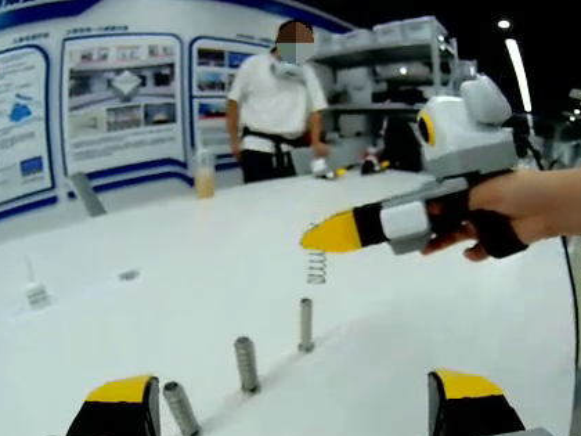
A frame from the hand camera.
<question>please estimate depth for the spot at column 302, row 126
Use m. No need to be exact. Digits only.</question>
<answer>1.6</answer>
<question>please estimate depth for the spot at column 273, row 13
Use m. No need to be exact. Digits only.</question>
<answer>2.4</answer>
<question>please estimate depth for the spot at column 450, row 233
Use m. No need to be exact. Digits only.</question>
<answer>0.2</answer>
